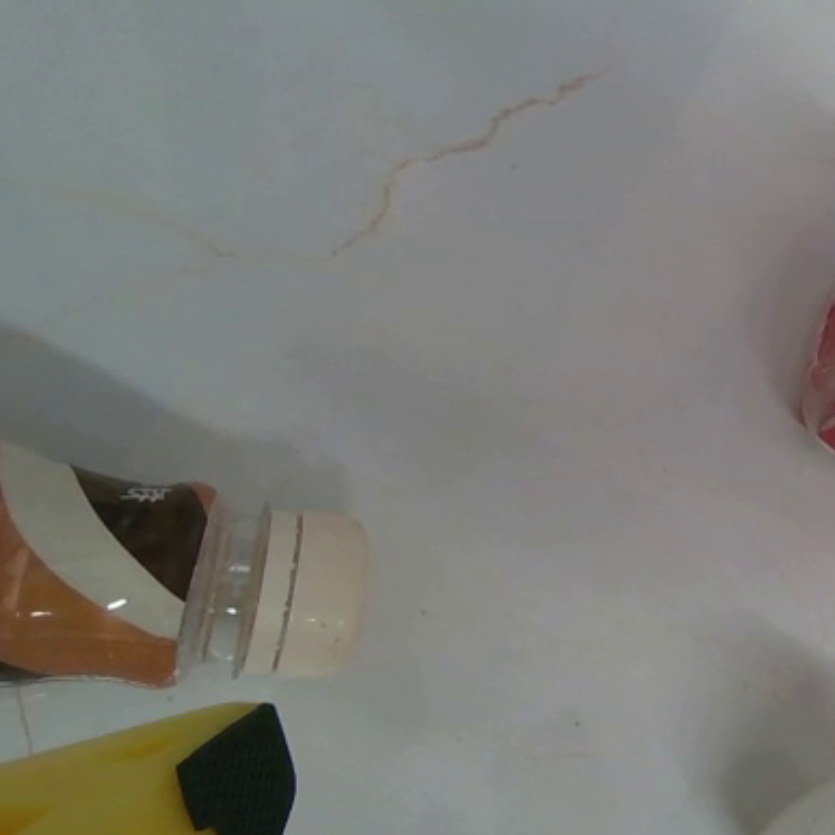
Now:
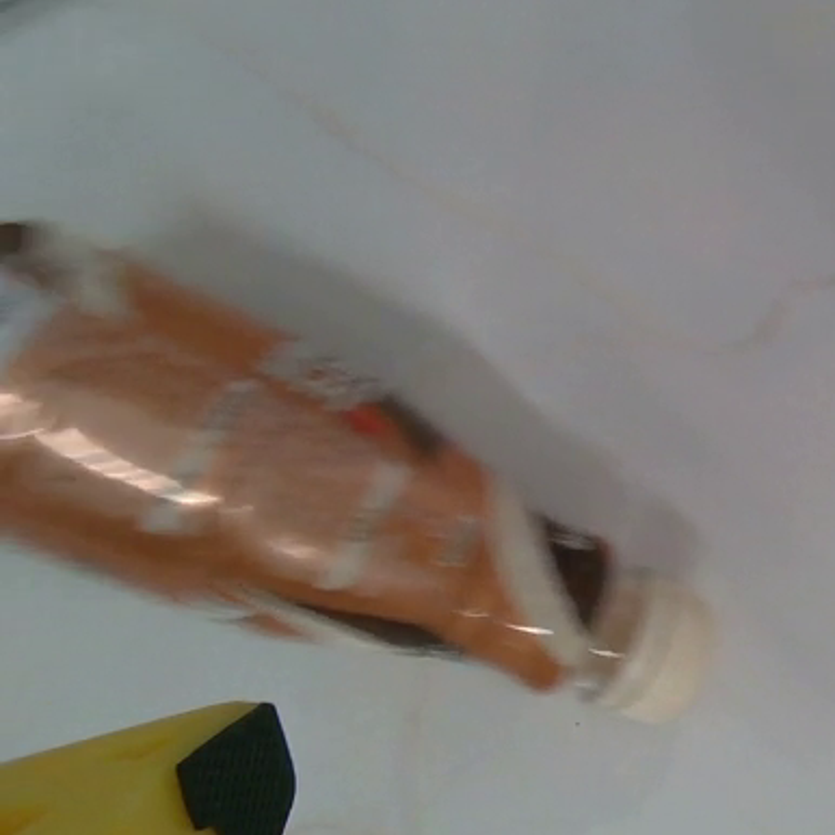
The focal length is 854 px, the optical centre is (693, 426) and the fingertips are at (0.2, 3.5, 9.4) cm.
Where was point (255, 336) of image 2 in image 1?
out of view
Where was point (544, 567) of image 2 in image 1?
[92, 528]
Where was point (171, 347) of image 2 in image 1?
out of view
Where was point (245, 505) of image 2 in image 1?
out of view
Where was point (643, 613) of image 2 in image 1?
[265, 553]
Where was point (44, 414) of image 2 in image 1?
out of view
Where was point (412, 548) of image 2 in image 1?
out of view
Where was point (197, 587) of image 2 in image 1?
out of view
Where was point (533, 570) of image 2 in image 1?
[75, 533]
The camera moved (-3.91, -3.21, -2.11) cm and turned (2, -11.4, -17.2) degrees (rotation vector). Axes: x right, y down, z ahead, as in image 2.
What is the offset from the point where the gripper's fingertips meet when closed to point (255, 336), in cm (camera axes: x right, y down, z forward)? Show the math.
Same point in image 1: out of view, so can't triangulate
Depth by eye: about 16.2 cm
Right of the camera = (x - centre x) * depth / focal length = (255 - 693) * 16.2 / 854 = -8.3 cm
Down from the camera = (y - centre y) * depth / focal length = (336 - 426) * 16.2 / 854 = -1.7 cm
From the fingertips = (right, down, depth) - fingertips = (-8.3, -1.7, 16.2) - (0.2, 3.5, 9.4) = (-8.5, -5.2, 6.8) cm
If I closed now, would that point be between the fingertips? no
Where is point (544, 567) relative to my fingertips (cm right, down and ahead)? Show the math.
Same point in image 1: (92, 528)
Lens distortion: small
Corrected for the turn = (92, 528) rotated by (-2, 11.4, 17.2) degrees = (308, 406)
Disparity in x = 308 - 544 = -236 px
Pixels from centre = 308 - 693 = -385 px
Depth = (focal length * move right - pixels from centre * move ahead) / disparity = (854 * (-3.91) - (-385) * (-2.11)) / (-236) = (-3339.14 - 812.35) / (-236) = -4151.49 / (-236) = 17.6 cm
Right of the camera = (x - centre x) * depth / focal length = (544 - 693) * 17.6 / 854 = -3.1 cm
Down from the camera = (y - centre y) * depth / focal length = (567 - 426) * 17.6 / 854 = 2.9 cm
From the fingertips = (right, down, depth) - fingertips = (-3.1, 2.9, 17.6) - (0.2, 3.5, 9.4) = (-3.3, -0.6, 8.2) cm
If I closed now, would that point be between the fingertips? no
